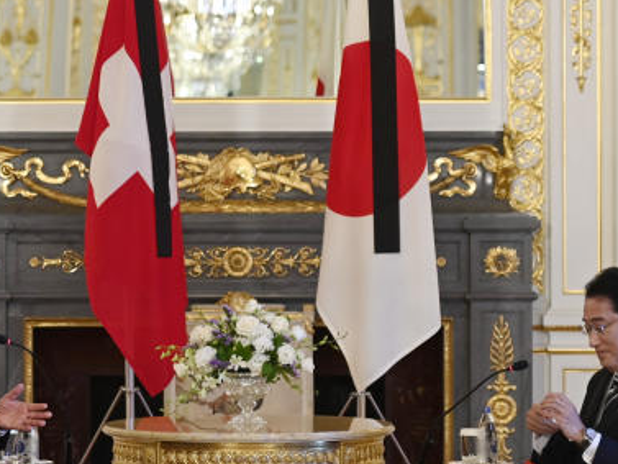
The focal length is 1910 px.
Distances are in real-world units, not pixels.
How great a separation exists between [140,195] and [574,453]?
6.07 ft

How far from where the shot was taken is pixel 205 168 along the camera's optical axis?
783 centimetres

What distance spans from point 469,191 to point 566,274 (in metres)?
0.54

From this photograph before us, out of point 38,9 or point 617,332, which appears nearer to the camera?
point 617,332

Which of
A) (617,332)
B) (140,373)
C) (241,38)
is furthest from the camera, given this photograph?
(241,38)

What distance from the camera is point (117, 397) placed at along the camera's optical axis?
7.70m

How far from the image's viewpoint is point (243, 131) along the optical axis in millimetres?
7888

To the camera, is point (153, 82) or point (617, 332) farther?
point (153, 82)

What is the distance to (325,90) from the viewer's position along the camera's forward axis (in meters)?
7.98

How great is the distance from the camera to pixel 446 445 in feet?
25.6

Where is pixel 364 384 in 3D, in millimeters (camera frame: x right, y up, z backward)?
(192, -530, -6680)

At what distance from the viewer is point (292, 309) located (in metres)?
7.77

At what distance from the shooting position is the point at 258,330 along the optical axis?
600 cm

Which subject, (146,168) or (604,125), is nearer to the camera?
(146,168)

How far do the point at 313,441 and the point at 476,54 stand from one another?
2662 millimetres

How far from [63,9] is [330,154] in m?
1.37

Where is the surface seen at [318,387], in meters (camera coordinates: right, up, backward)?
(0.04, -0.67, -8.21)

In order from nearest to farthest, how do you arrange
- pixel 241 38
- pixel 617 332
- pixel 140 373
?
pixel 617 332 < pixel 140 373 < pixel 241 38

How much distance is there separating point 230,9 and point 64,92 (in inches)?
30.5

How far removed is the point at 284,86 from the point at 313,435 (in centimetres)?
242

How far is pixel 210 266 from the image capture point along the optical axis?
7662 mm

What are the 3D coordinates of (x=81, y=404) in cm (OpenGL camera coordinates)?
(-95, -72, -797)

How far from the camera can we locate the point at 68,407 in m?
7.94
